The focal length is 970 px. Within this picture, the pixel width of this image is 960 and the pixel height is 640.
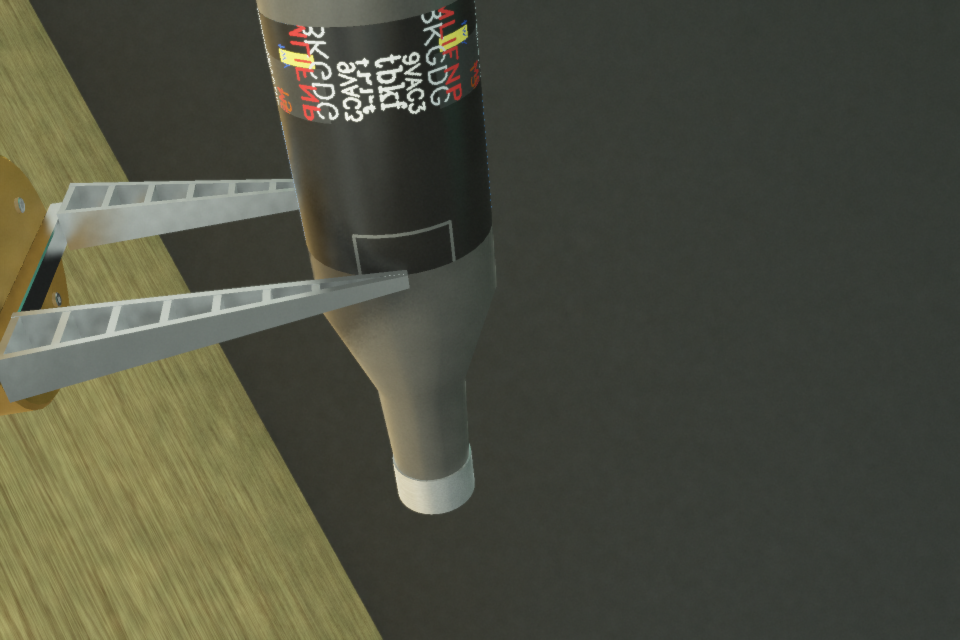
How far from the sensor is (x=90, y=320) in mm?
279

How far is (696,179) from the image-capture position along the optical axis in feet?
4.729

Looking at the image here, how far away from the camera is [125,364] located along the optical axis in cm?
27.0

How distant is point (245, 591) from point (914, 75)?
121.1 centimetres

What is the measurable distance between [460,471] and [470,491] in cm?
1.5

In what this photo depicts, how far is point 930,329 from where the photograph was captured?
4.523 ft

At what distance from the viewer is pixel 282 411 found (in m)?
1.395

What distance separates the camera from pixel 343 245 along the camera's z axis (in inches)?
11.28

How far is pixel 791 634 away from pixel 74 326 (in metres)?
1.227

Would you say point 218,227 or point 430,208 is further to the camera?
point 218,227

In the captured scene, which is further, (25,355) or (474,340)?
(474,340)

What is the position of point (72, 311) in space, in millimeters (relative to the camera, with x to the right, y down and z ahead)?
(-116, -2, 276)

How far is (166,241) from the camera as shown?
145.8cm

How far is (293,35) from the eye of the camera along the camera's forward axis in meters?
0.253

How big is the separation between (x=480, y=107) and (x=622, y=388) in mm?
1126

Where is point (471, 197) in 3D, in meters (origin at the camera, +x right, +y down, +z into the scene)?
(-0.003, -0.036, 0.289)

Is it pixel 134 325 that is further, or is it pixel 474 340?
pixel 474 340
